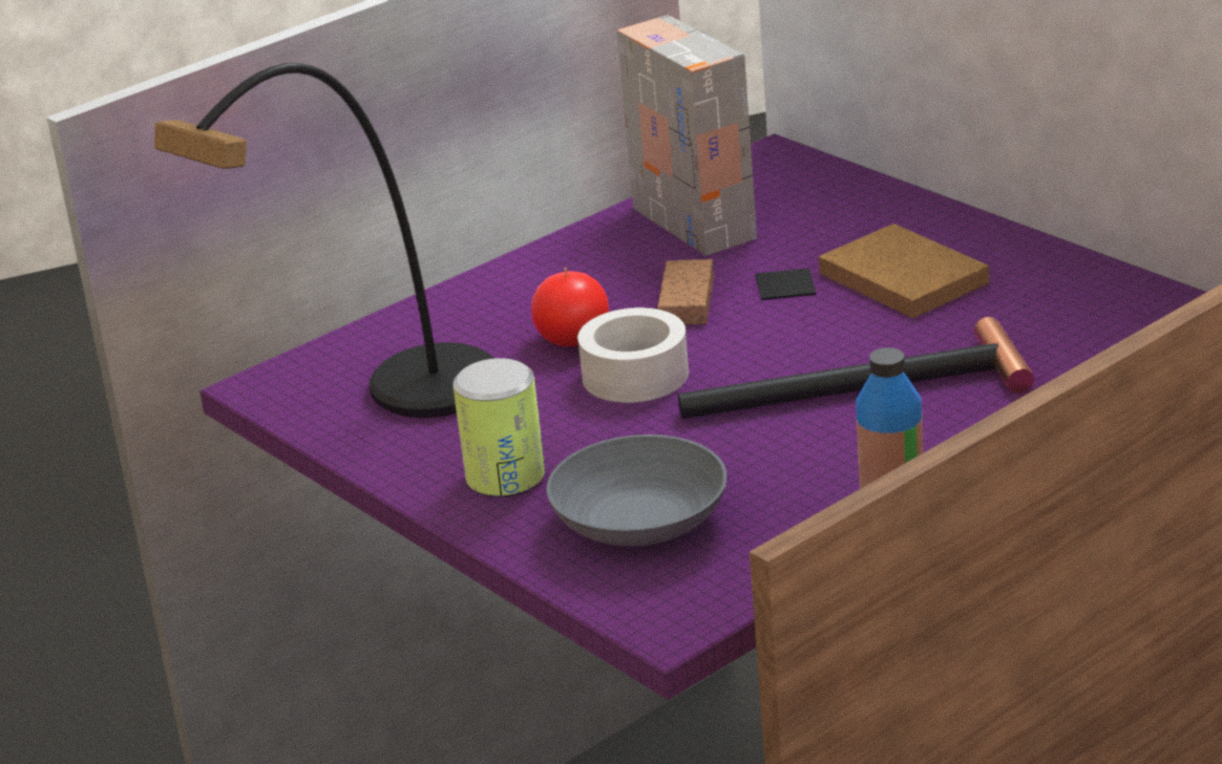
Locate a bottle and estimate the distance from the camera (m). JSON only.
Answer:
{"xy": [887, 417], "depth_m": 2.168}

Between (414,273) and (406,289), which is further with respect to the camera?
(406,289)

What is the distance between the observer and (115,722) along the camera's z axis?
354.2 centimetres

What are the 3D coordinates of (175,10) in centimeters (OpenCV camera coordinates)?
(-82.1, -70.1, 471.6)

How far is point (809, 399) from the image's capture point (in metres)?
2.42

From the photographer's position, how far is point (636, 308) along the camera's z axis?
2510mm

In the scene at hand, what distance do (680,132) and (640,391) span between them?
361 mm

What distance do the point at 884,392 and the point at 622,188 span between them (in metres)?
0.98

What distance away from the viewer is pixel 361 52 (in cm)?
276.2

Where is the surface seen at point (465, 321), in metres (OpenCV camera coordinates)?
(-0.153, -0.064, 2.624)

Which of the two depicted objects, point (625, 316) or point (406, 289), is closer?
point (625, 316)

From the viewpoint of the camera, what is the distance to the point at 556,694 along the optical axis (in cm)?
331.5

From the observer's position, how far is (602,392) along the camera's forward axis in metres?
2.45

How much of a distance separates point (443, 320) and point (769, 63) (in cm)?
56.3

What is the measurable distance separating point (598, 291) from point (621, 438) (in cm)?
26.6

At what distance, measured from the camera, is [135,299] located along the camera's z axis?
2.67 m

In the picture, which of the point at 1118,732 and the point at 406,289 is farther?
the point at 406,289

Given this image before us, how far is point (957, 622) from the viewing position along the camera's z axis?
204.0 centimetres
